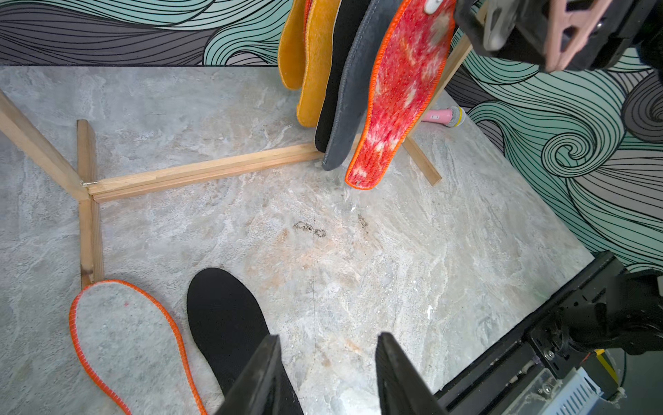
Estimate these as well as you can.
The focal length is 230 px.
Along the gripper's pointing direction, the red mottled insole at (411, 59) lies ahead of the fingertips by 24.4 centimeters.
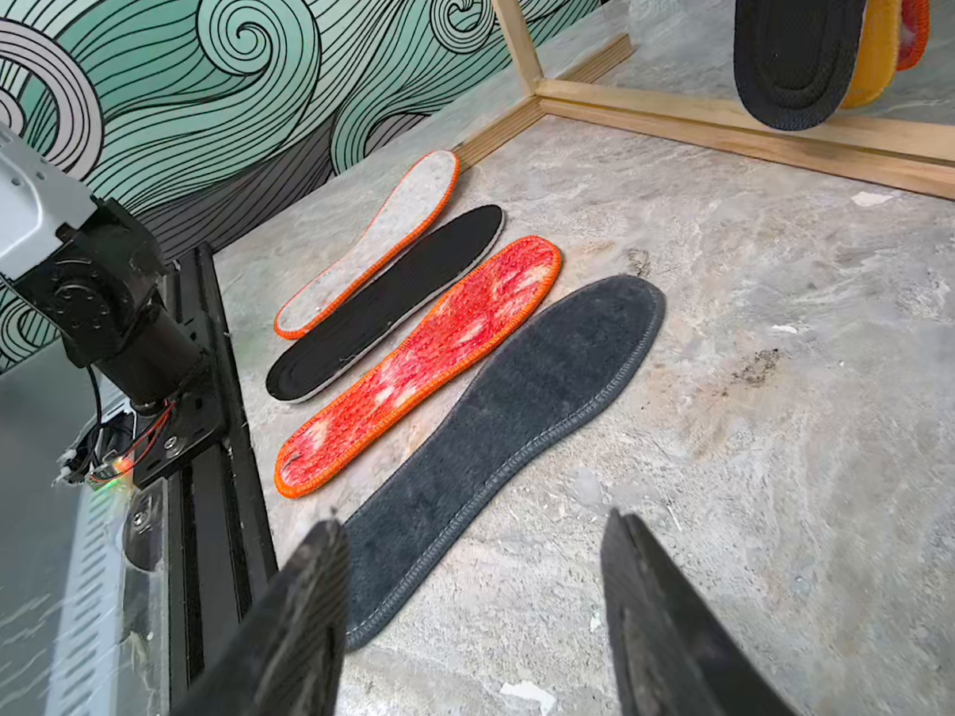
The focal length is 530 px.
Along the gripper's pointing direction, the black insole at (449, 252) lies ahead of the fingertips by 37.0 centimeters.
